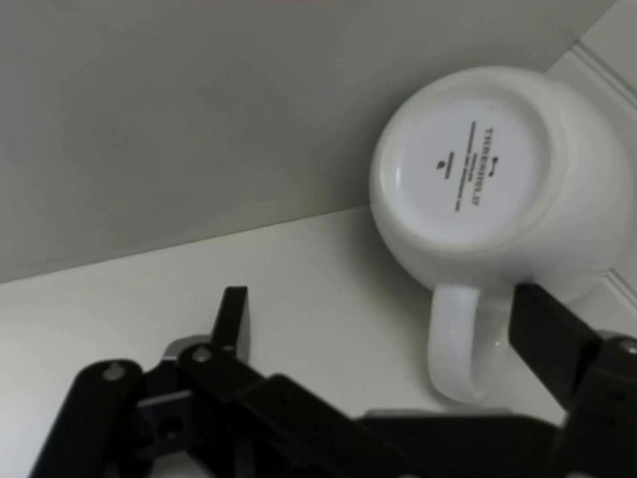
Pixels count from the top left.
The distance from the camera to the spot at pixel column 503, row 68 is 6.9 inches.
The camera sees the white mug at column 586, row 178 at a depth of 6.4 inches.
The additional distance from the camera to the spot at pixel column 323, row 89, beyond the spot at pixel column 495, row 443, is 2.2 inches.
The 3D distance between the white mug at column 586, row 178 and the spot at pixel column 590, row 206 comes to 0.4 inches.
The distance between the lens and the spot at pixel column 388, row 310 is 8.4 inches.
